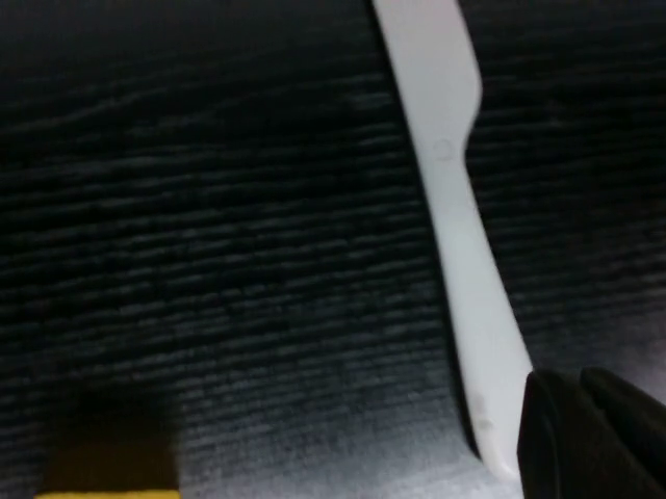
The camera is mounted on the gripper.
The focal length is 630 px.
I need the actual distance from the spot at 39,439 to the spot at 156,369, not the on-screen one. I need it in inches.
Answer:
1.3
How far off is the spot at 409,115 from the spot at 132,233 (inches)?
Answer:
3.2
Can you tell how far the spot at 39,439 is from the camera (inches)?
Answer:
6.3
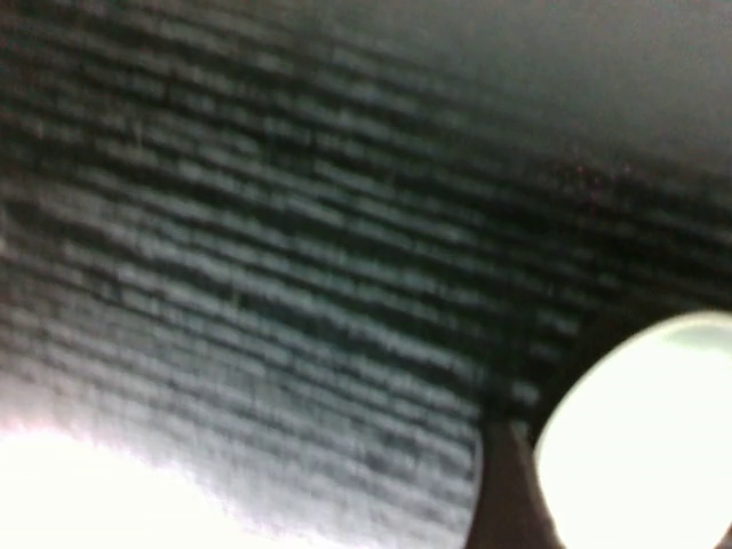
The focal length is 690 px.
I need the actual distance from the spot at 283,422 to the spot at 156,94, not the on-screen one. I need it in inches.
Answer:
2.5
How far off is the spot at 693,90 from the spot at 327,470 (inches)?
Answer:
3.7
Can you tell how far the spot at 548,182 is from the camera (inches)?
Answer:
4.8
